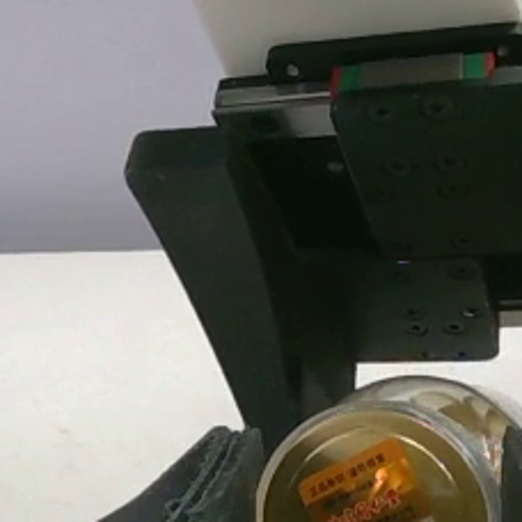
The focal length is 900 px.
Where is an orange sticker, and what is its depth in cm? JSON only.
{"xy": [367, 495], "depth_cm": 14.2}
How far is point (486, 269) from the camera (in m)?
0.21
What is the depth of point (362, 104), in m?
0.16
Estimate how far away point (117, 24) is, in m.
0.60
